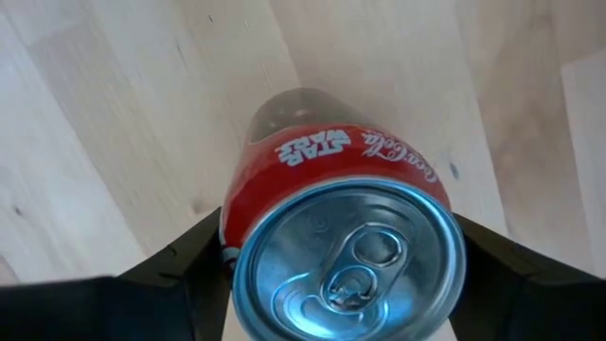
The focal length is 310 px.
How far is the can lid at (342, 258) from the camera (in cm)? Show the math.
True size ≈ 5.6 cm
Endpoints: (240, 258), (464, 258)
Size in pixels = 464 − 240 = 224 px
Depth = focal length × true size ÷ size in pixels = 310 × 5.6 ÷ 224 = 7.8 cm
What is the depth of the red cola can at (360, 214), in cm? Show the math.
True size ≈ 5.8 cm
Endpoints: (222, 214), (450, 214)
Size in pixels = 450 − 222 = 228 px
Depth = focal length × true size ÷ size in pixels = 310 × 5.8 ÷ 228 = 7.9 cm
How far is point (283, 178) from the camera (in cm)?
7.6
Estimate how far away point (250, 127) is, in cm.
18.1
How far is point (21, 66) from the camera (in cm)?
17.8
